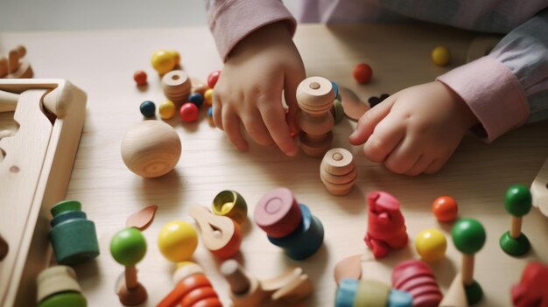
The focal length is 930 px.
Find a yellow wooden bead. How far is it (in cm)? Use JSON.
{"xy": [178, 240], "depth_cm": 61.7}
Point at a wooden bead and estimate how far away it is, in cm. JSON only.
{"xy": [72, 233], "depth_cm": 61.9}
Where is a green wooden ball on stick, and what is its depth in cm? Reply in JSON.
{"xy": [517, 212], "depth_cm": 58.1}
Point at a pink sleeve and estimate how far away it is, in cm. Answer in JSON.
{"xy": [490, 95], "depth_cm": 67.3}
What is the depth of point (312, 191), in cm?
67.4
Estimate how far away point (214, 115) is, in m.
0.72
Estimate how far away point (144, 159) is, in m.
0.67
